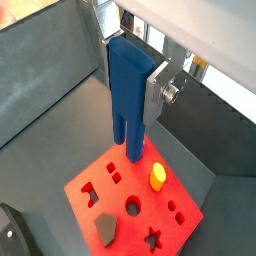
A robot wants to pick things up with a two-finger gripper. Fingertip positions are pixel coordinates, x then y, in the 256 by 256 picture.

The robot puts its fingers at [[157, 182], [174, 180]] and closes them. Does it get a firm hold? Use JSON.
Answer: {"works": false, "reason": "finger_hits_object"}

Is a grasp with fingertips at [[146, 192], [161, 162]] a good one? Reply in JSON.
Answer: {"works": true}

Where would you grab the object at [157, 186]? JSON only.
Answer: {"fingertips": [[151, 167], [161, 192]]}

